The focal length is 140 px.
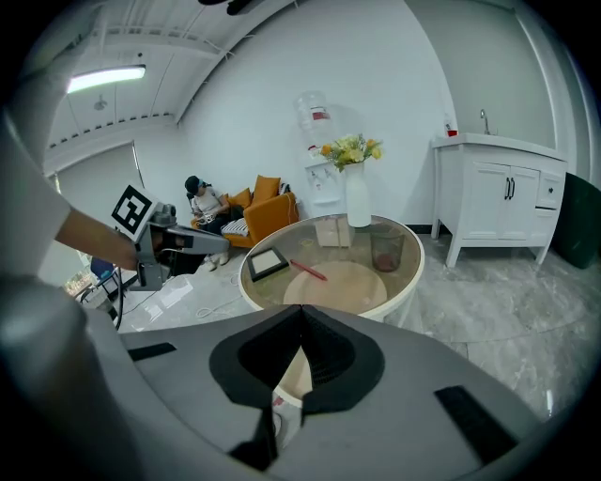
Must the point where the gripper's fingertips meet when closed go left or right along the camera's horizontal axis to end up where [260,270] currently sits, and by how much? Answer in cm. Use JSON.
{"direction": "left", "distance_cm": 11.7}

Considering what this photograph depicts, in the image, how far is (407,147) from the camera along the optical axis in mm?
858

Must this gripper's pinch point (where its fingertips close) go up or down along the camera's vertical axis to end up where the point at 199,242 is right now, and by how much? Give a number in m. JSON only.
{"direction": "up", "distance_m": 0.037}

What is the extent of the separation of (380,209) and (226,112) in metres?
2.281

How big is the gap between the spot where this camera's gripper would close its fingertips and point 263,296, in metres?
0.260

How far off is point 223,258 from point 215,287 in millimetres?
458

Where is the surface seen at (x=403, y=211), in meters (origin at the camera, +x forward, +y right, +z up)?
(1.100, 0.889, 0.183)

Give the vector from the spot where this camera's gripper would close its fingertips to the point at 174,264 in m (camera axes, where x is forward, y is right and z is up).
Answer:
(0.090, -0.222, -0.004)

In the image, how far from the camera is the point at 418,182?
3.055 feet

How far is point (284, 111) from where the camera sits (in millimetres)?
1163

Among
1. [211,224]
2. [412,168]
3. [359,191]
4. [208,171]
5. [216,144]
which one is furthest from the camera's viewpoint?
[208,171]

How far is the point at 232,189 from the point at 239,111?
3.708 ft

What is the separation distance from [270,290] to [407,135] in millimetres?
1343

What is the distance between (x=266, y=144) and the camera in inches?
56.38

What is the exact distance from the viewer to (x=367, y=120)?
2.975 feet

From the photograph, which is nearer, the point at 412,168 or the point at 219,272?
the point at 412,168

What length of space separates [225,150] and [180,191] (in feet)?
5.055

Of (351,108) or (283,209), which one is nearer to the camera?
(351,108)

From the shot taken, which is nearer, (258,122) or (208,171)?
(258,122)

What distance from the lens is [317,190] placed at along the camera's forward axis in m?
1.114

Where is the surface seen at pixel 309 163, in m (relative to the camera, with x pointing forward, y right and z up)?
(1.024, 0.048, 0.526)

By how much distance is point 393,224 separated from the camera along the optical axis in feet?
1.564

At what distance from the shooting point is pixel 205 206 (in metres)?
1.491

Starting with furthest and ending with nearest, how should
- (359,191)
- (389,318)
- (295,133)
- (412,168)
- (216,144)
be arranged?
1. (216,144)
2. (295,133)
3. (412,168)
4. (389,318)
5. (359,191)

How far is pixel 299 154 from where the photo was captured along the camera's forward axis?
1327 mm

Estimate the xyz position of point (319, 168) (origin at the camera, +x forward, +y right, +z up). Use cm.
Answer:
(100.4, 12.4, 47.8)

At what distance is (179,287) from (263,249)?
1476 mm
